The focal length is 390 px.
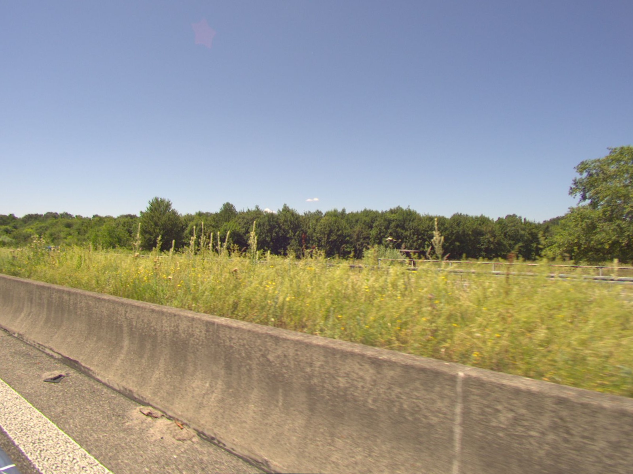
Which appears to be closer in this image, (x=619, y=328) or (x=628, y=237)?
(x=619, y=328)

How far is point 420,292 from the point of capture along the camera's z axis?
3.55 meters

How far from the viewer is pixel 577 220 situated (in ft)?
130

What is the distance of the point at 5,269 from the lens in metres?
8.38

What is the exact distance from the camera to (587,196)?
39.3 metres

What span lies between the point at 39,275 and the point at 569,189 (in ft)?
146

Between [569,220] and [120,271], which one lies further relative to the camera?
[569,220]

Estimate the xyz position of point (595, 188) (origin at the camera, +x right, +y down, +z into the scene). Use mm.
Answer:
(25401, -4351, 38168)

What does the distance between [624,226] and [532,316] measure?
4015 cm

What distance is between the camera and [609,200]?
119ft

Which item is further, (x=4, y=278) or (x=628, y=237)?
(x=628, y=237)

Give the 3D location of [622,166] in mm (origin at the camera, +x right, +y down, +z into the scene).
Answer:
(26062, -5852, 35863)

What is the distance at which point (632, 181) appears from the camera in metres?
41.1

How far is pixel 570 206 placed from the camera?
41.8 m

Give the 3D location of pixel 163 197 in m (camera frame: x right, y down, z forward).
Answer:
(-30.64, -7.64, 76.49)

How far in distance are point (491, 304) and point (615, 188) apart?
3998 centimetres

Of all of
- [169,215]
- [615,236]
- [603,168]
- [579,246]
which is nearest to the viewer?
[615,236]

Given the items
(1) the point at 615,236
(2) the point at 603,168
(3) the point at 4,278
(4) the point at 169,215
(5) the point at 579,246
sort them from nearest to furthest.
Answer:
(3) the point at 4,278 < (1) the point at 615,236 < (2) the point at 603,168 < (5) the point at 579,246 < (4) the point at 169,215

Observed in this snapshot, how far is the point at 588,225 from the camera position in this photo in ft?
119

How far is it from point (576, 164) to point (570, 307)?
4364 centimetres

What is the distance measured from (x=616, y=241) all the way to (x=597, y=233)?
24.6ft

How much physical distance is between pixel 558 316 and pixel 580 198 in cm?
4359

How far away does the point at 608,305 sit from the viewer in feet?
10.2
